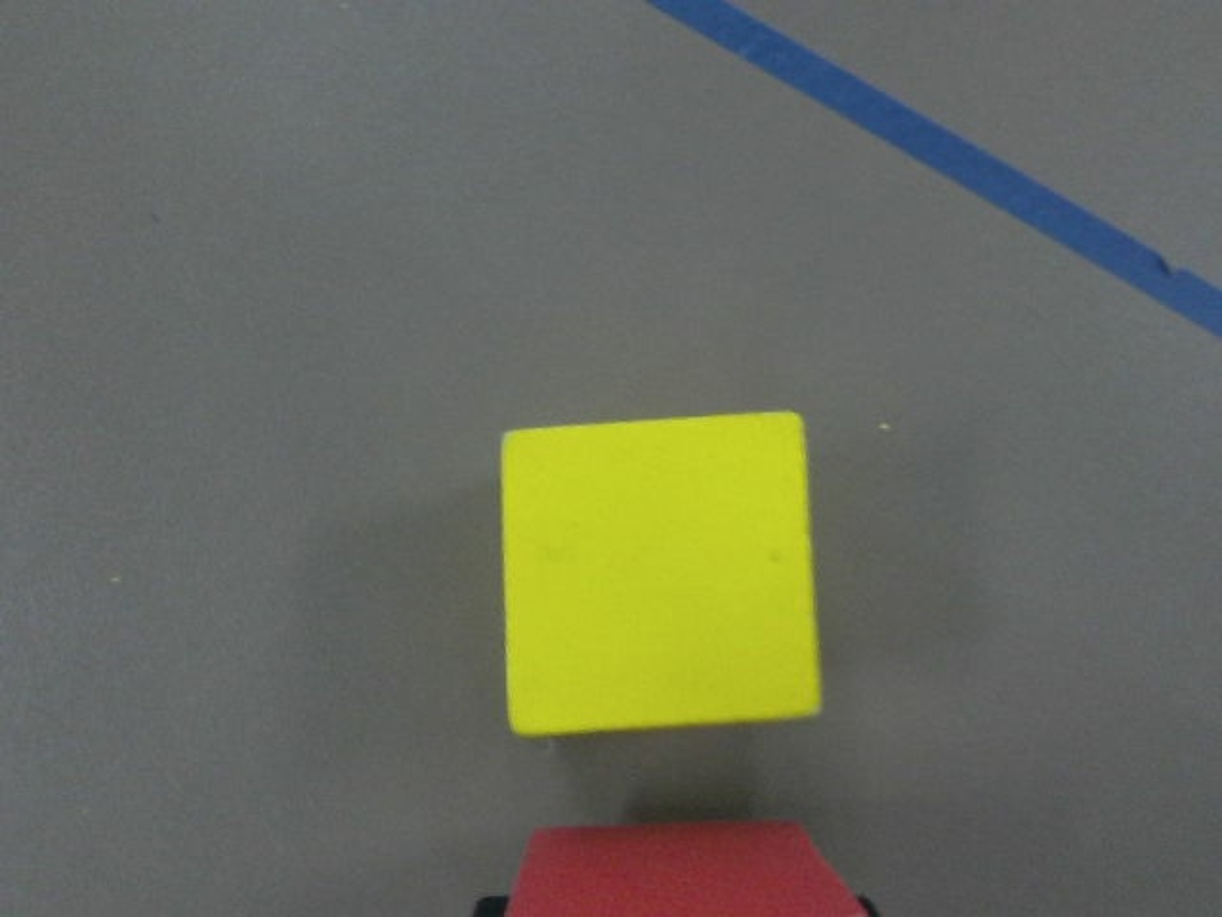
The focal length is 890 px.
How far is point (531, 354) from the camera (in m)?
0.222
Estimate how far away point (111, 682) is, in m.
0.213
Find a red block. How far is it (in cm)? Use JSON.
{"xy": [701, 868], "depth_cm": 15.6}
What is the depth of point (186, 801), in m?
0.210
